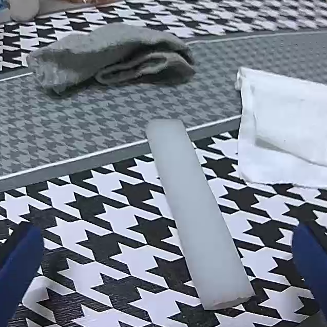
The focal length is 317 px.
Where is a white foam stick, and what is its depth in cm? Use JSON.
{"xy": [198, 212], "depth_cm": 13.9}
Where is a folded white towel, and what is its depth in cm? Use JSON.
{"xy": [311, 130], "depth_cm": 18.1}
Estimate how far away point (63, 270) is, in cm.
12.3
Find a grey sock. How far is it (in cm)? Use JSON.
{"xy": [113, 61], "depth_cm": 21.7}
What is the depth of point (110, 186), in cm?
15.9
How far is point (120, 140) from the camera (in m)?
0.184
